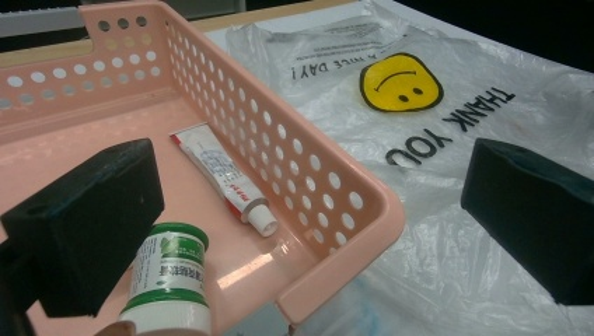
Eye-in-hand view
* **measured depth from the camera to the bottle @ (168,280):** 14.0 cm
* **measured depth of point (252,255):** 19.1 cm
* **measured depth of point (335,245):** 16.9 cm
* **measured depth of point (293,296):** 9.5 cm
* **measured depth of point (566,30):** 44.6 cm
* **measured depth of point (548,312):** 18.1 cm
